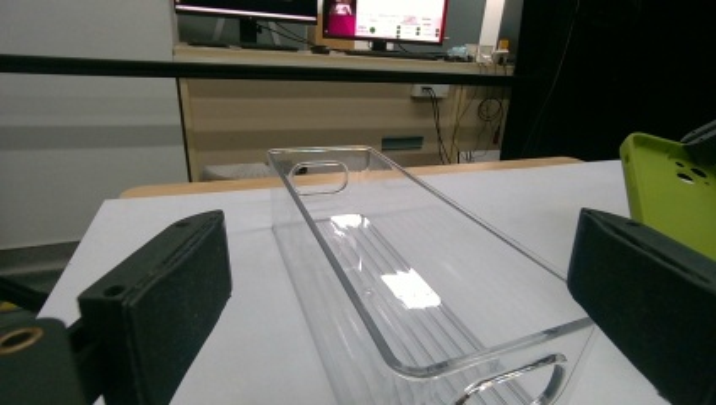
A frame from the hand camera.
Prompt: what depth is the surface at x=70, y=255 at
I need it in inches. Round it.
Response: It's roughly 53 inches from the lens.

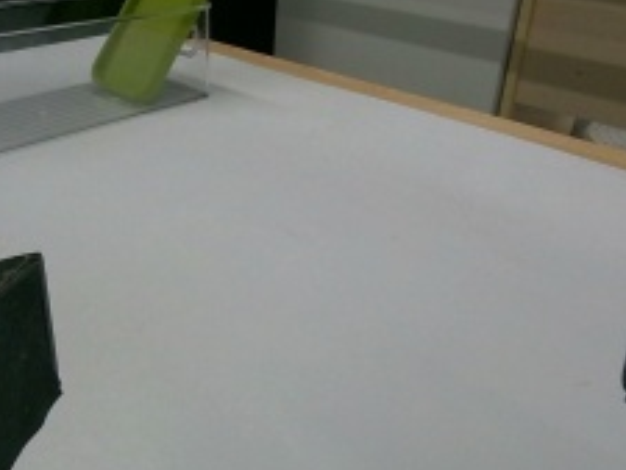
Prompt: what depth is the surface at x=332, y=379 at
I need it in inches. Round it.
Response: It's roughly 9 inches from the lens.

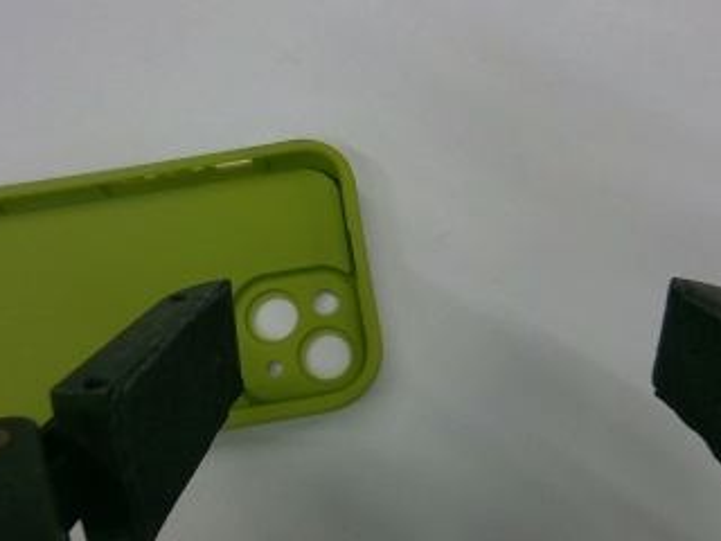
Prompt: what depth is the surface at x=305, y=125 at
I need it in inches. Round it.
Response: It's roughly 6 inches from the lens.

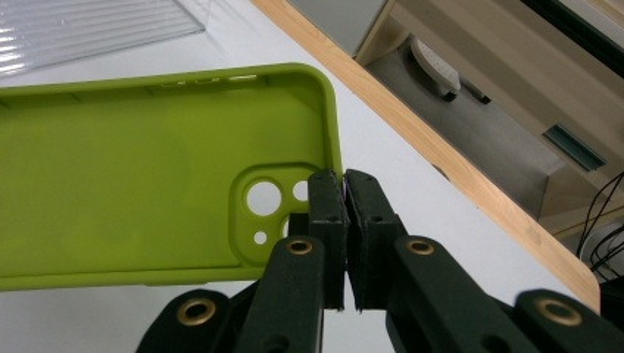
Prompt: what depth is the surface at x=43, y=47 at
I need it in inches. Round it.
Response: It's roughly 10 inches from the lens.

